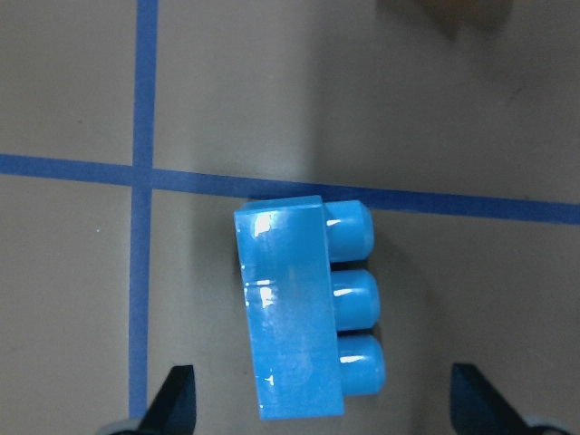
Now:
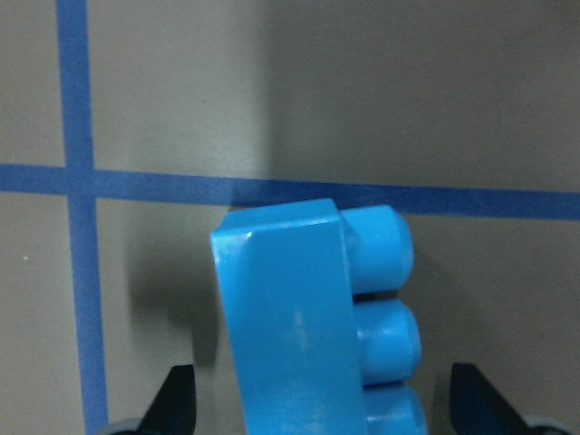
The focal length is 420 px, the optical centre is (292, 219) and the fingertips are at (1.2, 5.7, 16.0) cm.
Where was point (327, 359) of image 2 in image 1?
[312, 306]
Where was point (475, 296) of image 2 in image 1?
[425, 273]
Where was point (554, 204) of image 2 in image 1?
[483, 206]
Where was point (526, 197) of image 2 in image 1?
[461, 199]
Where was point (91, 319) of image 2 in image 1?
[141, 279]
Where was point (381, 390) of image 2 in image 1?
[352, 336]
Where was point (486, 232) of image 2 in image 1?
[433, 224]
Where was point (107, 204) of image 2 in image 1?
[160, 193]
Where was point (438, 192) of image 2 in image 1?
[397, 193]
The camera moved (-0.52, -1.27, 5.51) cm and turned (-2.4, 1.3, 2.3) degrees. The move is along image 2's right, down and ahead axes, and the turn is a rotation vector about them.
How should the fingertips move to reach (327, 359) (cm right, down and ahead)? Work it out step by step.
Same point in image 1: (312, 306)
Lens distortion: small
With the camera's turn undone = (312, 306) rotated by (2.4, -1.3, -2.3) degrees = (305, 287)
Disparity in y = 287 - 359 = -72 px
Pixels from centre = 287 - 219 = 68 px
Depth = (focal length · move down - pixels from centre · move ahead) / disparity = (420 · (-1.27) - 68 · 5.51) / (-72) = (-533.4 - 374.68) / (-72) = -908.08 / (-72) = 12.6 cm
Right of the camera = (x - centre x) · depth / focal length = (327 - 292) · 12.6 / 420 = 1.1 cm
Down from the camera = (y - centre y) · depth / focal length = (359 - 219) · 12.6 / 420 = 4.2 cm
From the fingertips = (right, down, depth) - fingertips = (1.1, 4.2, 12.6) - (1.2, 5.7, 16.0) = (-0.1, -1.5, -3.4) cm
If I closed now, would that point be between the fingertips? no
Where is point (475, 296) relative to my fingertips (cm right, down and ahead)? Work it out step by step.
Same point in image 1: (425, 273)
Lens distortion: small
With the camera's turn undone = (425, 273) rotated by (2.4, -1.3, -2.3) degrees = (416, 250)
Disparity in x = 416 - 475 = -59 px
Pixels from centre = 416 - 292 = 124 px
Depth = (focal length · move right - pixels from centre · move ahead) / disparity = (420 · (-0.52) - 124 · 5.51) / (-59) = (-218.4 - 683.24) / (-59) = -901.64 / (-59) = 15.3 cm
Right of the camera = (x - centre x) · depth / focal length = (475 - 292) · 15.3 / 420 = 6.7 cm
Down from the camera = (y - centre y) · depth / focal length = (296 - 219) · 15.3 / 420 = 2.8 cm
From the fingertips = (right, down, depth) - fingertips = (6.7, 2.8, 15.3) - (1.2, 5.7, 16.0) = (5.5, -2.9, -0.7) cm
If I closed now, would that point be between the fingertips? no
